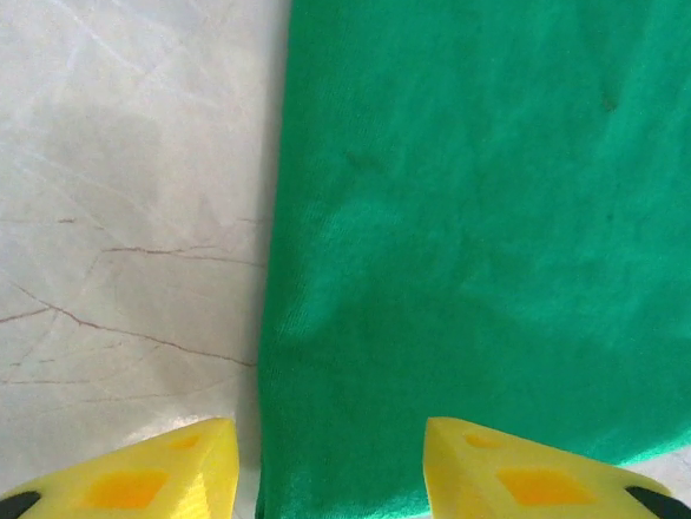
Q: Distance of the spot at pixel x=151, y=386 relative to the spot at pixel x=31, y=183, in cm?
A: 4.8 centimetres
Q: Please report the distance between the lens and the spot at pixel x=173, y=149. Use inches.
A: 3.7 inches
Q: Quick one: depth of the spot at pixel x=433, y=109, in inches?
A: 4.6 inches
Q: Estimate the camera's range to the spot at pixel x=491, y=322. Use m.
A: 0.140 metres
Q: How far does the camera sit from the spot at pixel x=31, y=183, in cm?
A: 8.3 centimetres
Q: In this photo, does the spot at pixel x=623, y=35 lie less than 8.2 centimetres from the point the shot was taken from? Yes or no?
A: no
